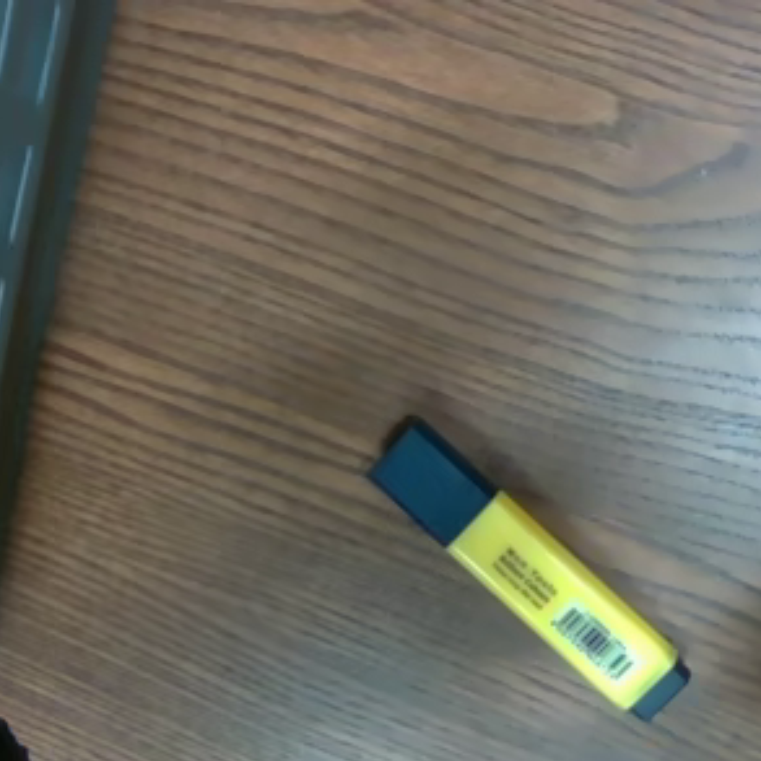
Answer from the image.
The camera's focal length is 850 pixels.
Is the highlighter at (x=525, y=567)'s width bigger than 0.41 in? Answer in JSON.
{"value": true}
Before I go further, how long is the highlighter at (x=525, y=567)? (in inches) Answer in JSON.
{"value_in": 4.5}
